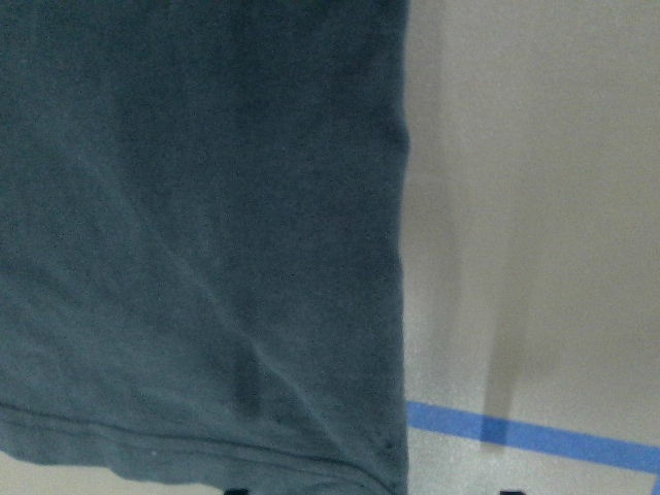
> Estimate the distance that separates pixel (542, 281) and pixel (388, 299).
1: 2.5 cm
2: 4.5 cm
2
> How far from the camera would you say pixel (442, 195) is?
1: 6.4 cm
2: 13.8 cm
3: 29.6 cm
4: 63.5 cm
2
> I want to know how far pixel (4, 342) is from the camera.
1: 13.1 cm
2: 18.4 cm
2
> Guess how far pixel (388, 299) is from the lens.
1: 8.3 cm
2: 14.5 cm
2
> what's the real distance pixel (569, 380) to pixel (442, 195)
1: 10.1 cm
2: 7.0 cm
2
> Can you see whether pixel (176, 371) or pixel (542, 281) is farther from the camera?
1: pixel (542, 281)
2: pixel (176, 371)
2
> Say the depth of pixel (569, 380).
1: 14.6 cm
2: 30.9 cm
1
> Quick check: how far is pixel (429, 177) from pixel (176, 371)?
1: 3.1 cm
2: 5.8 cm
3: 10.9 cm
3
